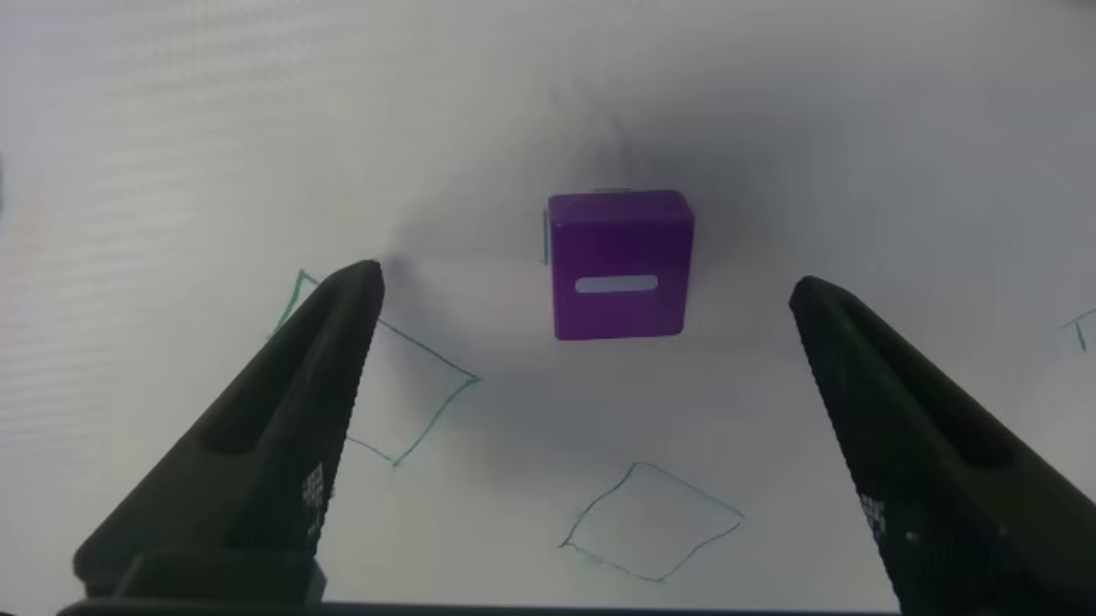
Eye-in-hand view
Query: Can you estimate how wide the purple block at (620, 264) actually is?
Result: approx. 1.2in
